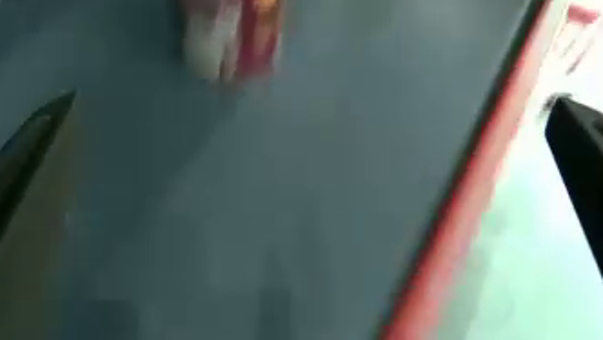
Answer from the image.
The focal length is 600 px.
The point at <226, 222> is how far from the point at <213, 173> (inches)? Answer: 1.3
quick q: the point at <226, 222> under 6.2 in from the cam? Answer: no
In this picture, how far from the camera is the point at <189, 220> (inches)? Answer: 13.1
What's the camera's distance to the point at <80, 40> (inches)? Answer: 15.8
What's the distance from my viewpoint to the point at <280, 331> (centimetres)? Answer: 30.3
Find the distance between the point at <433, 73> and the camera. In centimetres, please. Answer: 40.2
